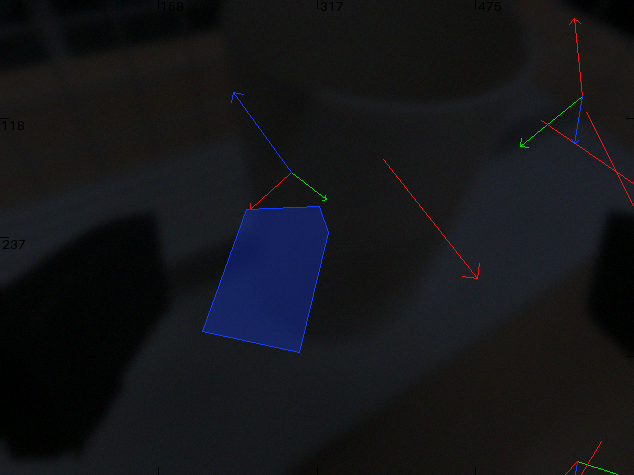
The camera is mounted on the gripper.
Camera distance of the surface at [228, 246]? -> 191 millimetres
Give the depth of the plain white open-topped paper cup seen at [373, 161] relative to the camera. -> 90 millimetres
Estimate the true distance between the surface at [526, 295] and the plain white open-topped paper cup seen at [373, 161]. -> 127 millimetres
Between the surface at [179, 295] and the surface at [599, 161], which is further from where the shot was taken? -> the surface at [599, 161]
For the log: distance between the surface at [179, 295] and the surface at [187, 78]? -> 170 millimetres
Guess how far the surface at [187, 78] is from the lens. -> 285 millimetres
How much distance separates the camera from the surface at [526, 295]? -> 181 millimetres
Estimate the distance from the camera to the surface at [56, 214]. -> 199 millimetres
